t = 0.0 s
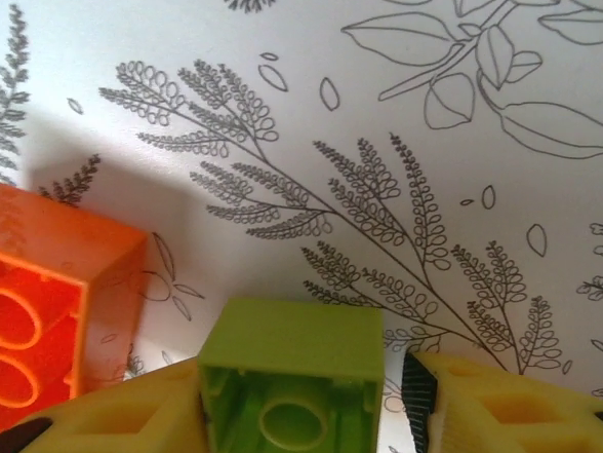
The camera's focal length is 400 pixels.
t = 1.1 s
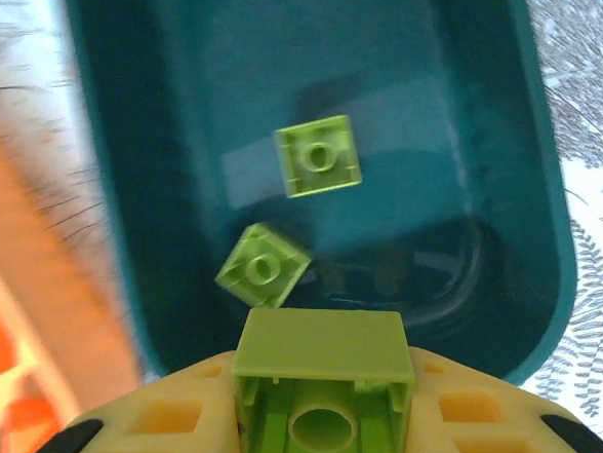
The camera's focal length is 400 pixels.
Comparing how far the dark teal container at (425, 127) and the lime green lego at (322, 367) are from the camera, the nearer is the lime green lego.
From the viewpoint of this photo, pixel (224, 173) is 8.3 inches away.
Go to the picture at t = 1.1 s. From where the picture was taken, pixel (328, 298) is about 8.2 inches away.
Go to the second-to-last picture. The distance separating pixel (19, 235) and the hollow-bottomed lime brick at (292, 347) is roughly 2.0 inches.
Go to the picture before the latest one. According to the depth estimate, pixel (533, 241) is 2.9 inches from the camera.
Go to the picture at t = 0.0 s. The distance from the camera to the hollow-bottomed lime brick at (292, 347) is 2.9 inches.
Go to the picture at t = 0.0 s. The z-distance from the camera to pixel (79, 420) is 2.5 inches.
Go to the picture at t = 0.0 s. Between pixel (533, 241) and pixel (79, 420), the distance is 3.3 inches.
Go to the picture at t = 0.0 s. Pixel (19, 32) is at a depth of 2.9 inches.
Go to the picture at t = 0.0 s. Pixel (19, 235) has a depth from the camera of 2.7 inches.
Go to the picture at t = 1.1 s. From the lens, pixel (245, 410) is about 3.0 inches away.
